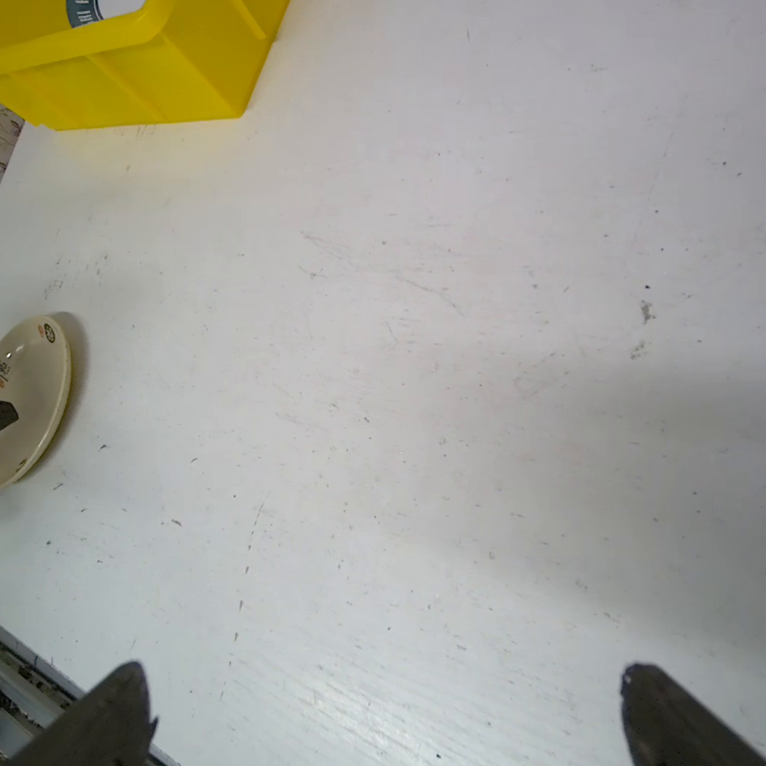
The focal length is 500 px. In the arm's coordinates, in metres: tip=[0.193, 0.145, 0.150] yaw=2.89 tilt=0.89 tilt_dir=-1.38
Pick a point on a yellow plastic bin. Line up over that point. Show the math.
Yellow plastic bin: at (168, 62)
Spot straight below the gripper: (532, 625)
Gap right in the picture ≈ -0.218 m
Gap up in the picture ≈ 0.362 m
Picture right, in the arm's axes = (cos(yaw), sin(yaw)) = (cos(2.89), sin(2.89)) = (-0.969, 0.249)
Picture up, in the arm's axes = (-sin(yaw), cos(yaw)) = (-0.249, -0.969)
Move = gap right * picture right + gap up * picture up = -0.218 * (-0.969, 0.249) + 0.362 * (-0.249, -0.969) = (0.121, -0.405) m
New position = tip + move = (0.193, 0.145) + (0.121, -0.405) = (0.314, -0.260) m
Distance to move = sqrt(0.121^2 + (-0.405)^2) = 0.423 m
Lined up before the move (within 0.02 m)? 0.423 >= 0.02, so no
